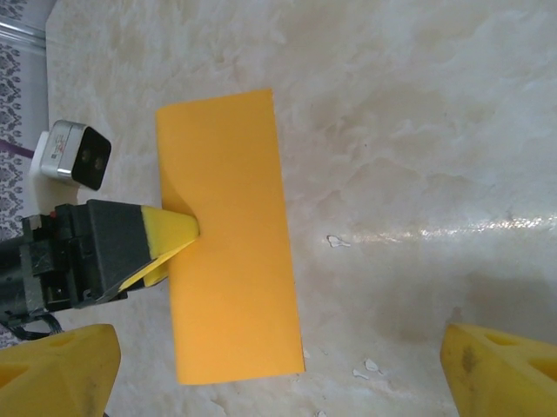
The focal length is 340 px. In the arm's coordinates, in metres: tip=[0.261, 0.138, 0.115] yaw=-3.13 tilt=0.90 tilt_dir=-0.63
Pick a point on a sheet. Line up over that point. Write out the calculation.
Sheet: at (231, 261)
Going straight down, the gripper lands at: (431, 288)
Offset right in the image ≈ -0.124 m
Offset up in the image ≈ 0.006 m
Image right, in the arm's axes = (cos(yaw), sin(yaw)) = (cos(-3.13), sin(-3.13)) = (-1.000, -0.012)
Image up, in the arm's axes = (-sin(yaw), cos(yaw)) = (0.012, -1.000)
Move = offset right · image right + offset up · image up = -0.124 · (-1.000, -0.012) + 0.006 · (0.012, -1.000) = (0.124, -0.005) m
Target = tip + move = (0.261, 0.138) + (0.124, -0.005) = (0.385, 0.133) m
Length of the move = √(0.124² + (-0.005)²) = 0.124 m
Lined up already (within 0.02 m)? 0.124 ≥ 0.02, so no
